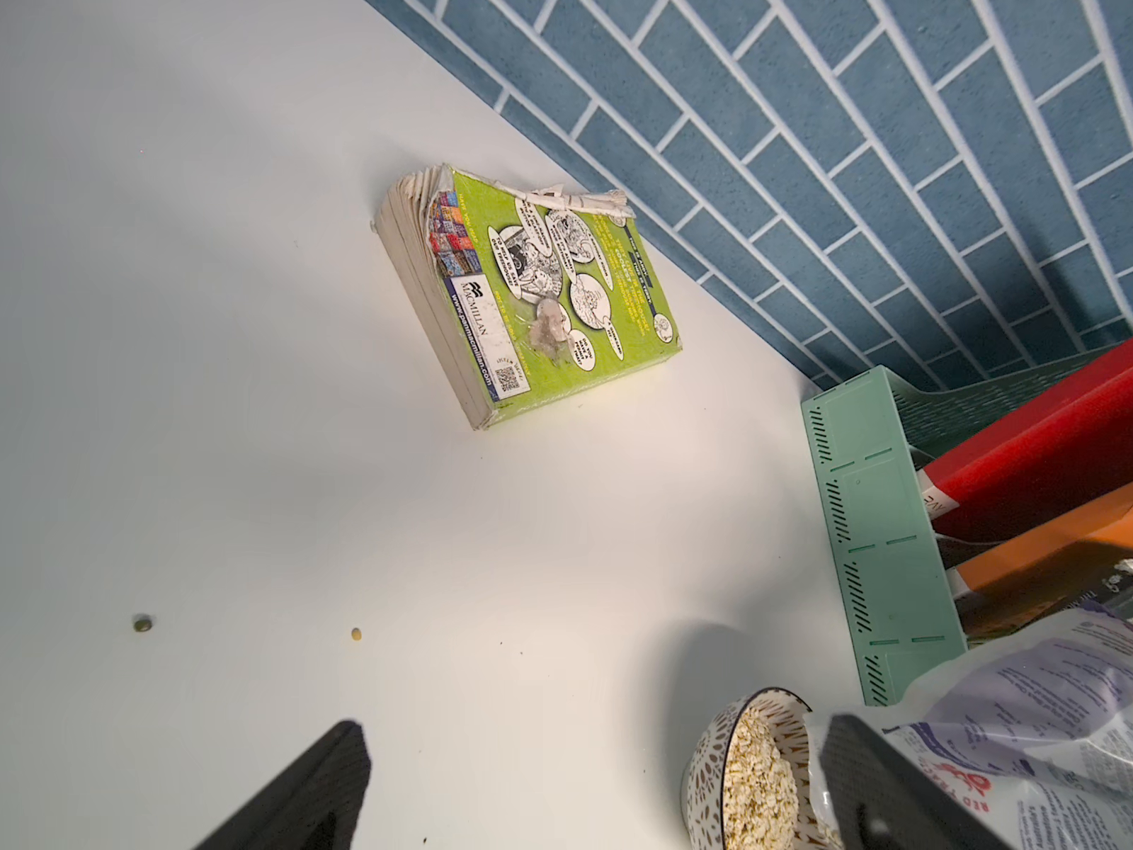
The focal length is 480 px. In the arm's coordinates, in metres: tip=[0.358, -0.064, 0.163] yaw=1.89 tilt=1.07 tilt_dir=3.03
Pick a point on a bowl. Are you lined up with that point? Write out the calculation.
Bowl: pixel (783, 710)
Spot straight below the gripper: (383, 715)
Offset right in the picture ≈ 0.209 m
Offset up in the picture ≈ 0.001 m
Picture right, in the arm's axes = (cos(yaw), sin(yaw)) = (cos(1.89), sin(1.89)) = (-0.314, 0.949)
Picture up, in the arm's axes = (-sin(yaw), cos(yaw)) = (-0.949, -0.314)
Move = offset right · picture right + offset up · picture up = 0.209 · (-0.314, 0.949) + 0.001 · (-0.949, -0.314) = (-0.067, 0.198) m
New position = tip + move = (0.358, -0.064) + (-0.067, 0.198) = (0.291, 0.134) m
Length of the move = √((-0.067)² + 0.198²) = 0.209 m
Lined up (within 0.02 m)? 0.209 ≥ 0.02, so no
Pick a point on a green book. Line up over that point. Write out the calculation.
Green book: pixel (528, 278)
Spot straight below the gripper: (383, 715)
Offset right in the picture ≈ 0.030 m
Offset up in the picture ≈ 0.212 m
Picture right, in the arm's axes = (cos(yaw), sin(yaw)) = (cos(1.89), sin(1.89)) = (-0.314, 0.949)
Picture up, in the arm's axes = (-sin(yaw), cos(yaw)) = (-0.949, -0.314)
Move = offset right · picture right + offset up · picture up = 0.030 · (-0.314, 0.949) + 0.212 · (-0.949, -0.314) = (-0.211, -0.038) m
New position = tip + move = (0.358, -0.064) + (-0.211, -0.038) = (0.147, -0.102) m
Length of the move = √((-0.211)² + (-0.038)²) = 0.214 m
Lined up to begin with (within 0.02 m)? 0.214 ≥ 0.02, so no
